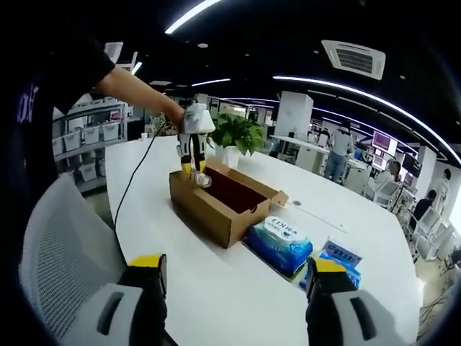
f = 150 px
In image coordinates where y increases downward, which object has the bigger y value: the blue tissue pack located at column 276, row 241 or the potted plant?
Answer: the blue tissue pack
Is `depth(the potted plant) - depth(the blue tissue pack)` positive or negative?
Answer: positive
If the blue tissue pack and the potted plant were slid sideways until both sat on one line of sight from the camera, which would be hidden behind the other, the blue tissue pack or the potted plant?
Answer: the potted plant
